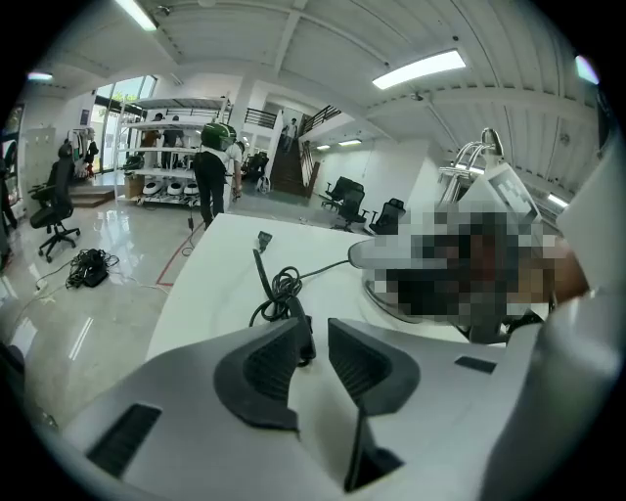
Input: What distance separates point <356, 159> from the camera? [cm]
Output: 413.8 centimetres.
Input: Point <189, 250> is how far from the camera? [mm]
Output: 1255 millimetres.
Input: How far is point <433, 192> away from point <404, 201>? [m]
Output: 0.642 metres.
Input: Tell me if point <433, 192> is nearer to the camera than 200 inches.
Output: Yes.
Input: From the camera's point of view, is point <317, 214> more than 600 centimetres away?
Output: No.
